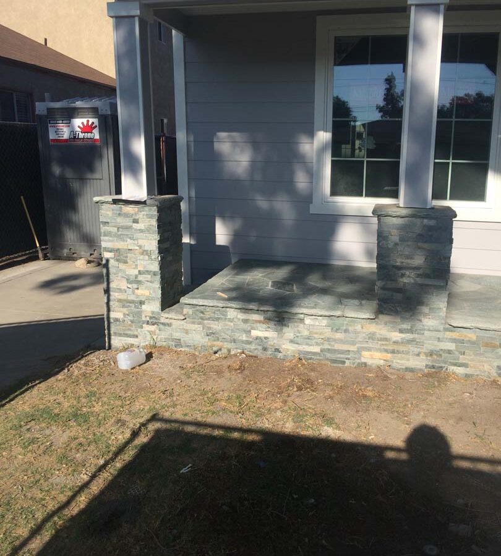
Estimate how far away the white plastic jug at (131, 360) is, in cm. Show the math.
Opposite edges: (116, 363), (146, 353)
Physical size ~ 26.7 cm
Size in the image = sqrt((146 - 116)**2 + (363 - 353)**2) = 32 px
Focal length ~ 540 px
Distance from the camera = focal length * physical size / size in the image = 540 * 26.7 / 32 = 450.6 cm
